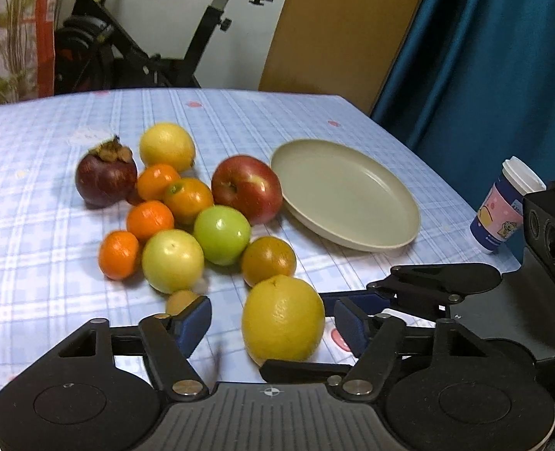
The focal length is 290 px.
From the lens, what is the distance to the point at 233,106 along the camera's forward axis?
1.577 ft

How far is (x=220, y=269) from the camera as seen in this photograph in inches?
9.46

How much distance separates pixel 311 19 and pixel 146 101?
0.453 metres

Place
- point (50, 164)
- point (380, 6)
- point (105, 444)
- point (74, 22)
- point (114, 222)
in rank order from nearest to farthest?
point (105, 444) → point (114, 222) → point (50, 164) → point (380, 6) → point (74, 22)

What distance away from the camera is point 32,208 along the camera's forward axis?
0.214 m

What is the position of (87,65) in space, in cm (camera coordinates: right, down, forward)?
(-77.4, -66.6, 86.3)

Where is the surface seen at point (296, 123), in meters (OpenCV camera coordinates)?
(0.034, -0.181, 0.493)

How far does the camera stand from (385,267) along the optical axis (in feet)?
0.979

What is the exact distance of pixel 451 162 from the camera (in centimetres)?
56.0

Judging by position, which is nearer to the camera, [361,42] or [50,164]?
[50,164]

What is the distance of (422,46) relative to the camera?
58.7 cm

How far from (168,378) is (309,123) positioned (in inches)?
20.03

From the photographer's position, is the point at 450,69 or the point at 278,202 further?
the point at 450,69

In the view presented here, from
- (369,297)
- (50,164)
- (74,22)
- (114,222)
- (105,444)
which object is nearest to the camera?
(105,444)

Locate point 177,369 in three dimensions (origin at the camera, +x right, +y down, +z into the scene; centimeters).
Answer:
(-2.6, 3.7, 6.5)

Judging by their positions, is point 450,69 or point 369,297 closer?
point 369,297

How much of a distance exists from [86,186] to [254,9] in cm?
124.9

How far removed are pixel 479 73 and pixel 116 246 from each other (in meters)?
0.678

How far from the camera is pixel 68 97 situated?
1.265ft

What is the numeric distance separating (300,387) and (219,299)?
16.7 centimetres

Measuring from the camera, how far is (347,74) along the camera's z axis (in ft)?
2.236

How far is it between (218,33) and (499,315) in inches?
55.48

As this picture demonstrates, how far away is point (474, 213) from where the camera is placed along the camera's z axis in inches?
18.93
